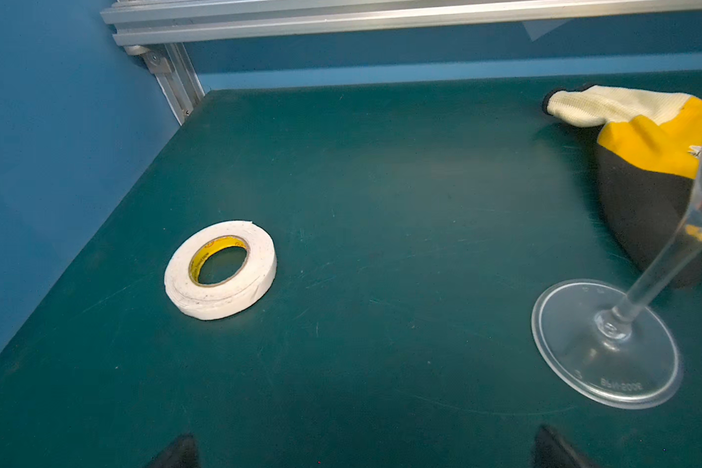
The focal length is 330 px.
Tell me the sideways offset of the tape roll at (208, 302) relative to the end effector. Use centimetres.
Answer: Left: 9.2 centimetres.
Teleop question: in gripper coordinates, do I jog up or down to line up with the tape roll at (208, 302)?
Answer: Down.
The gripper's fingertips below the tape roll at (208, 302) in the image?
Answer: Yes.
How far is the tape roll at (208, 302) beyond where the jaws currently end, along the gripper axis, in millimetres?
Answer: 113 millimetres.
